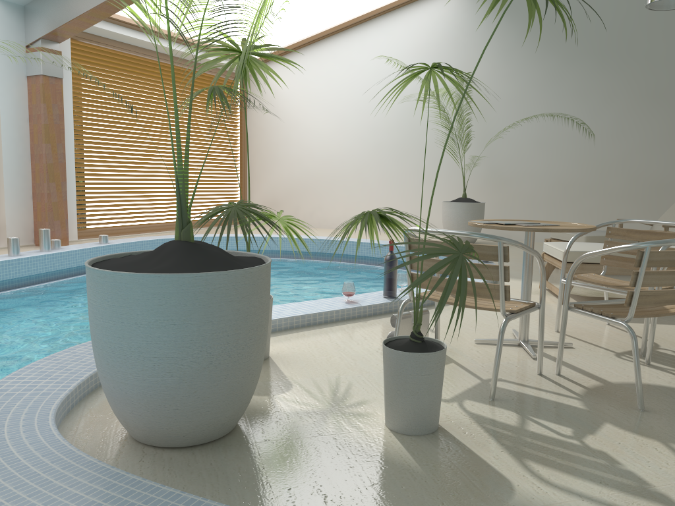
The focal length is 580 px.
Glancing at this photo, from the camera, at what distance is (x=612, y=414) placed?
2441 millimetres

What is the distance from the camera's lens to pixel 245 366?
2046 mm

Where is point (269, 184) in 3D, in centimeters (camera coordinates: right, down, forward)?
(-139, -139, 1189)

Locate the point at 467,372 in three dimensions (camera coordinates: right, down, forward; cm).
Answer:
(65, 60, 294)

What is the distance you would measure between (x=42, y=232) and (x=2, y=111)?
1.89 meters

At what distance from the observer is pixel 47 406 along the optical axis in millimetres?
2200

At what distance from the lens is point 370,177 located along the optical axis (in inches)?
426

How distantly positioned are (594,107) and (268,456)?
860 cm

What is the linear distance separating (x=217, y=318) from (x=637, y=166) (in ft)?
28.0

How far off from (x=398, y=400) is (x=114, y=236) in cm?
800

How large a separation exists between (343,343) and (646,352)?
64.6 inches

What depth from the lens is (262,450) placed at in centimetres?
206

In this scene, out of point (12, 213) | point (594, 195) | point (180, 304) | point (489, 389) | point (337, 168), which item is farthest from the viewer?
point (337, 168)

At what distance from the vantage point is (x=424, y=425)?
2194 mm

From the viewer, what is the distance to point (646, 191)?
872 cm

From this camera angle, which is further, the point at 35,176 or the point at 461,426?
the point at 35,176

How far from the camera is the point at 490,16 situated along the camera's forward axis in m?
9.53

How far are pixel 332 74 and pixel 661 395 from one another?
9349 millimetres

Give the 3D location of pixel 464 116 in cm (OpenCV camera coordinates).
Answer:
(200, -215, 922)

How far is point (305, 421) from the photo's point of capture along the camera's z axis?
2.30 meters

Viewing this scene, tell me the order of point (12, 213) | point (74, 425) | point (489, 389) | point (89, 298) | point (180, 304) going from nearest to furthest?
point (180, 304)
point (89, 298)
point (74, 425)
point (489, 389)
point (12, 213)

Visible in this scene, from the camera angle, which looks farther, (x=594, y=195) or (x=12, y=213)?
(x=594, y=195)

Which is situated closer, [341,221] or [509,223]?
[509,223]
